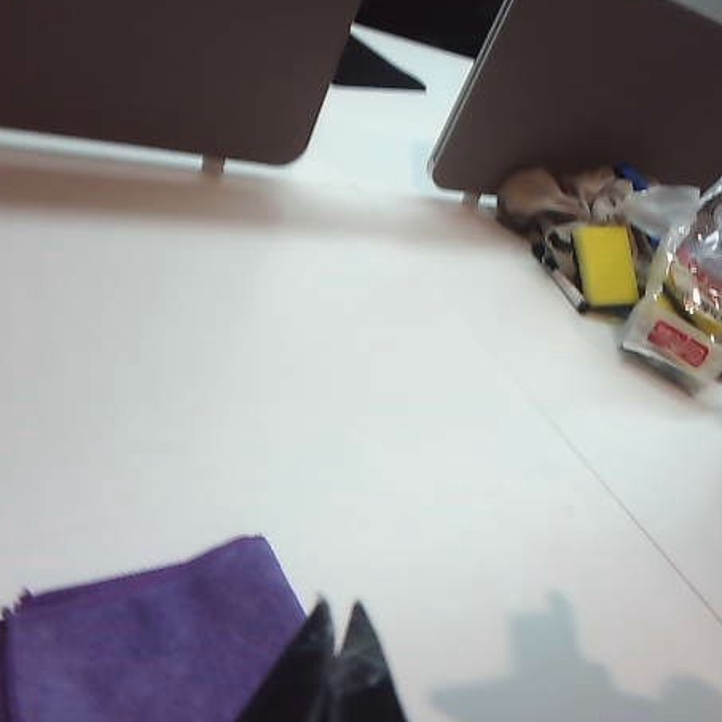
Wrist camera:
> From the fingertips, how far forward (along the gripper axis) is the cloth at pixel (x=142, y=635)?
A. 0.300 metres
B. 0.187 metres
B.
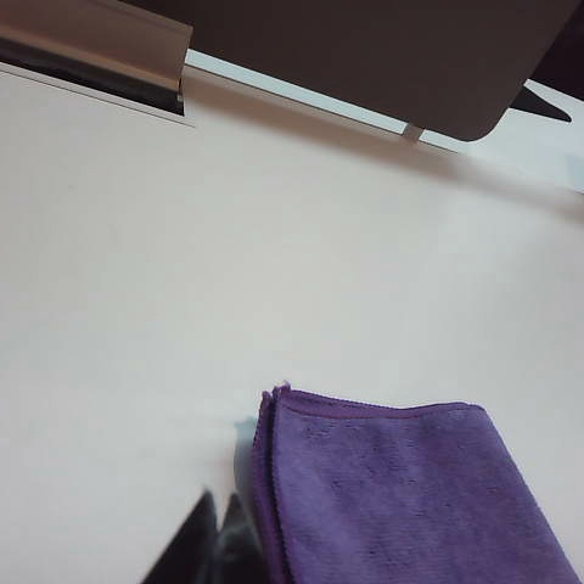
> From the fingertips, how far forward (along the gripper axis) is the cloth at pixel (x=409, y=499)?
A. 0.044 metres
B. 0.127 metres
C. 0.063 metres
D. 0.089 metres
B.
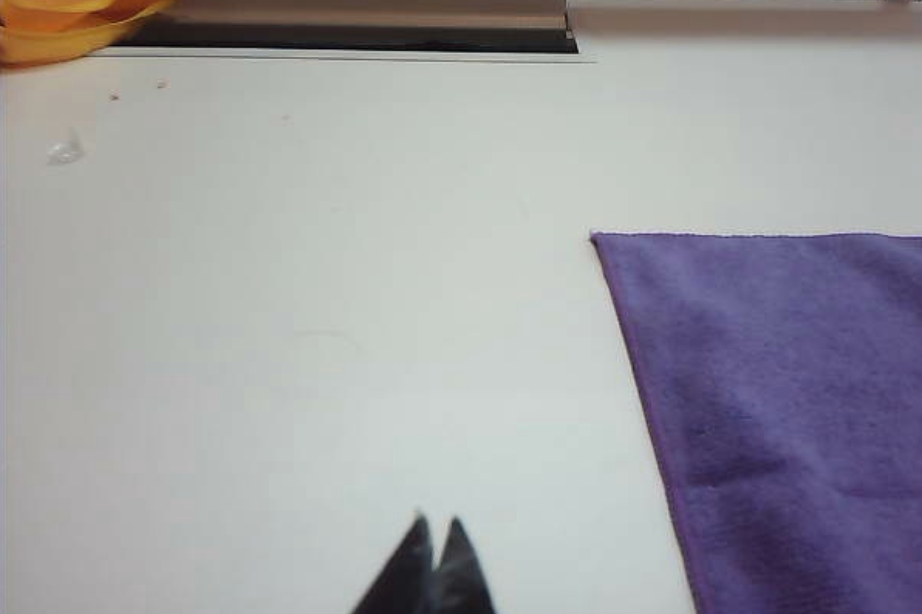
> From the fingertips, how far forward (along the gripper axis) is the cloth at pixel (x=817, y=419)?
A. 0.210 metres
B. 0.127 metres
B.
